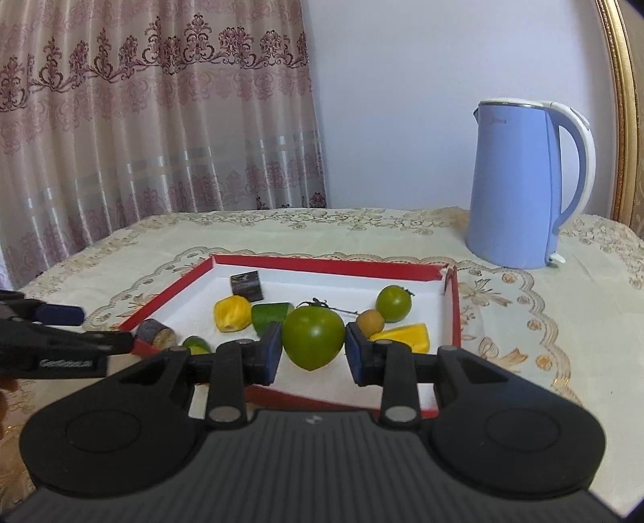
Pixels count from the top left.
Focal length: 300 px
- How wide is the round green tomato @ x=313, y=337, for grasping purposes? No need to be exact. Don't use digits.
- thirty-one millimetres
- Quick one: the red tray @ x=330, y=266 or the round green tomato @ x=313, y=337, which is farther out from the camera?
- the red tray
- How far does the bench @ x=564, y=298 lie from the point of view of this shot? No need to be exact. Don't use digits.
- two hundred sixty-six millimetres
